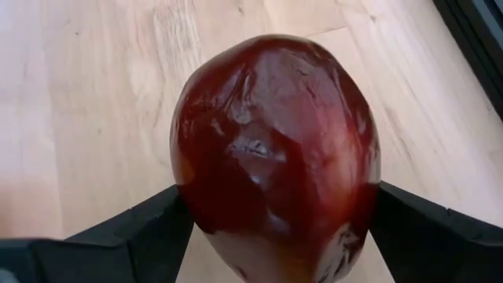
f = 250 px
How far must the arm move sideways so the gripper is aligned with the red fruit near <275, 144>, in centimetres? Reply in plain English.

The lateral offset of the red fruit near <275, 144> from the gripper fingertips is 0.4 centimeters left.

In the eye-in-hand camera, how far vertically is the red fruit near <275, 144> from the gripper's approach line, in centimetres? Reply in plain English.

To bring the jaws onto the red fruit near <275, 144> vertically in the wrist view, the gripper should travel 3.2 centimeters up.

